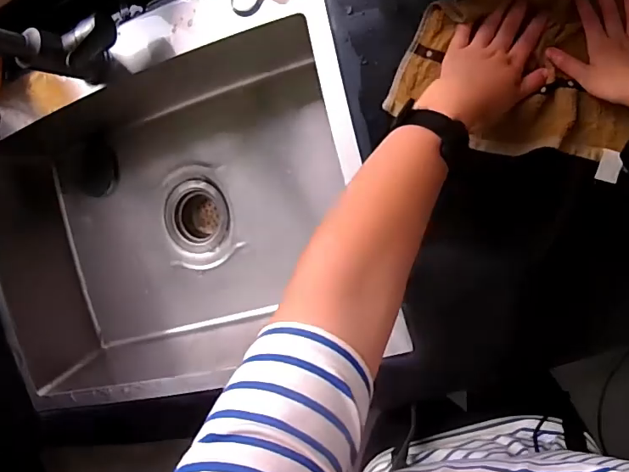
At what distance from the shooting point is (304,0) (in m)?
0.521

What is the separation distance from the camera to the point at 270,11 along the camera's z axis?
53.1cm

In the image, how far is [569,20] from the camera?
0.450 metres

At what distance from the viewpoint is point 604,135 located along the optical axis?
46.9cm

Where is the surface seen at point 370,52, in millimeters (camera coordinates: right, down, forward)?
(52, -189, 518)

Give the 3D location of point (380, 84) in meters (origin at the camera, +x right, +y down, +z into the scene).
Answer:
(0.064, -0.155, 0.520)

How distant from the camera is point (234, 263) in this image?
2.596 feet

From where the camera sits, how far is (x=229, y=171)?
0.785 metres

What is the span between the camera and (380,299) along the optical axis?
0.324 meters

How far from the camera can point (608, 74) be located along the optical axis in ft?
1.398

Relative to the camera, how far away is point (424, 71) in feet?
1.649

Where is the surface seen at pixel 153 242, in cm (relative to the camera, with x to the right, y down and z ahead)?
(-26.1, 1.2, 80.9)
